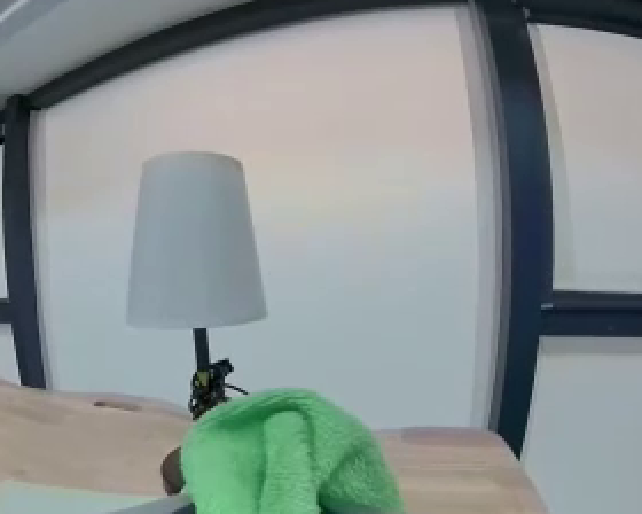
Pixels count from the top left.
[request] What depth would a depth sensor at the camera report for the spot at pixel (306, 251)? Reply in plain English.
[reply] Somewhere near 89.4 centimeters.
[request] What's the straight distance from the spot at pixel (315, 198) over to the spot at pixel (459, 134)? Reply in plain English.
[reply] Approximately 38.6 centimeters.
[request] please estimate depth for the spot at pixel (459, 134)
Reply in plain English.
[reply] That's 83.4 centimeters.
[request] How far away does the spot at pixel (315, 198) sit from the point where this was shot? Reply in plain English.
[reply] Estimated at 89.4 centimeters.
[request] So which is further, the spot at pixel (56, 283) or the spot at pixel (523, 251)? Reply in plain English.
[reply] That's the spot at pixel (56, 283).
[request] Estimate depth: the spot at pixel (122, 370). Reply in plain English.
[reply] About 100.6 centimeters.
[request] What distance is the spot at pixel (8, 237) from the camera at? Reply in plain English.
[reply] Approximately 103.7 centimeters.
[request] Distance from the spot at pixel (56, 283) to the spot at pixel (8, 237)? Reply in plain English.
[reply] About 29.0 centimeters apart.
